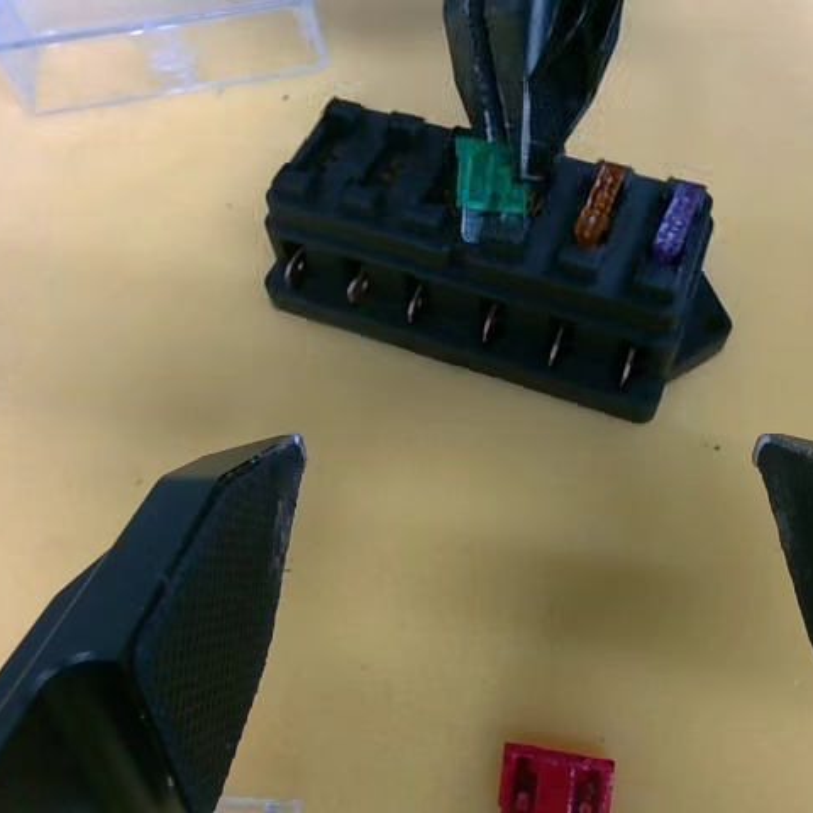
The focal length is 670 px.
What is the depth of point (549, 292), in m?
0.130
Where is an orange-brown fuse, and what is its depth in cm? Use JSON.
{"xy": [600, 200], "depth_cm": 12.9}
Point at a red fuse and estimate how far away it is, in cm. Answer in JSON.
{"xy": [558, 783], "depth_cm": 10.7}
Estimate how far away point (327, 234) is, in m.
0.140
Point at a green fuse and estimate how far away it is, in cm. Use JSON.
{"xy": [486, 178], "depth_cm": 12.4}
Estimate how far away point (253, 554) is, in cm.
8.1
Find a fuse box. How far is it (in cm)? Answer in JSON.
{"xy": [493, 271], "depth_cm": 13.0}
